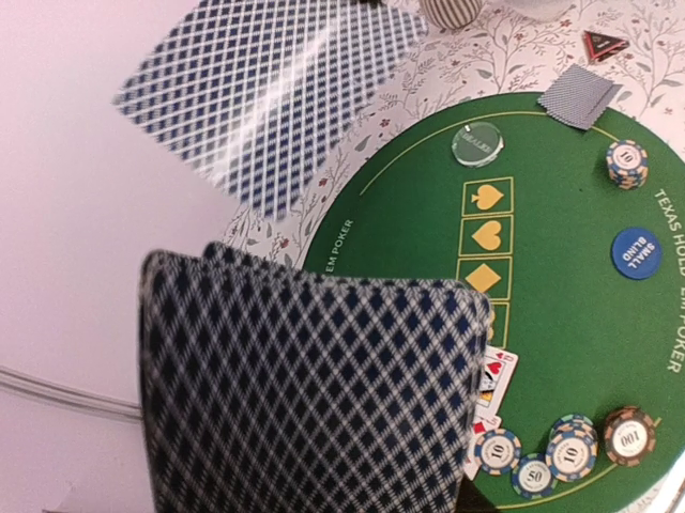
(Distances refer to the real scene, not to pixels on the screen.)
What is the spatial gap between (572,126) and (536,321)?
215 millimetres

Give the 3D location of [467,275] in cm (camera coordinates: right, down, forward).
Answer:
(12.4, 2.2, 34.1)

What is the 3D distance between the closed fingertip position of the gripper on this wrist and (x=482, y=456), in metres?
0.237

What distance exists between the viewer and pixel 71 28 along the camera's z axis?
362 mm

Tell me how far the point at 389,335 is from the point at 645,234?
1.067ft

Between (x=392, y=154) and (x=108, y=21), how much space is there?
1.558ft

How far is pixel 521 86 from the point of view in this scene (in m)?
0.385

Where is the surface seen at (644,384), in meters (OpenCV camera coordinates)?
(0.240, 0.104, 0.204)

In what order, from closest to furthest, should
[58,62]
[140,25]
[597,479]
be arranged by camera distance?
[597,479] → [58,62] → [140,25]

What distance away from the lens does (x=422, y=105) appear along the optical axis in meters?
0.473

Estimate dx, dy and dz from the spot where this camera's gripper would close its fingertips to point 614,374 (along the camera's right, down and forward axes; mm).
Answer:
(220, 46, 129)

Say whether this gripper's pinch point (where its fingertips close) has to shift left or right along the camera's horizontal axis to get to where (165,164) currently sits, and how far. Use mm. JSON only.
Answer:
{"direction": "left", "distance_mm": 285}

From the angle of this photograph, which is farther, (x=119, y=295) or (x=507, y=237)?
(x=119, y=295)

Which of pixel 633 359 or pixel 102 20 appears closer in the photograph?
pixel 633 359

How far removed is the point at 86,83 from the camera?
0.410 meters

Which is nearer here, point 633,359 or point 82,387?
point 633,359

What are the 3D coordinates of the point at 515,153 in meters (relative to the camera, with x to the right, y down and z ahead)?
(0.191, -0.108, 0.357)

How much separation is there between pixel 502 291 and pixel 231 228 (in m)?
0.476

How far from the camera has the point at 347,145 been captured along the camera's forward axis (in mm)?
533

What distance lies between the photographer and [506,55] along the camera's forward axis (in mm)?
418

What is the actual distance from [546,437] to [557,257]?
15.9 centimetres

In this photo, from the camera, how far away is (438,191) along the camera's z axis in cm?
40.1

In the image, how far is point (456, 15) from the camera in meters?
0.470

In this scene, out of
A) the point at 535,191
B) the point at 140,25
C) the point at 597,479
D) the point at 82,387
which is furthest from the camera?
the point at 82,387

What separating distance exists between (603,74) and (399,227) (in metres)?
0.319

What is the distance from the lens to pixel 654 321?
0.217 meters

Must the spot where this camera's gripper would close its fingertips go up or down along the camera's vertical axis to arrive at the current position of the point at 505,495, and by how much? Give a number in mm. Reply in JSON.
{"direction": "down", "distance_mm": 150}
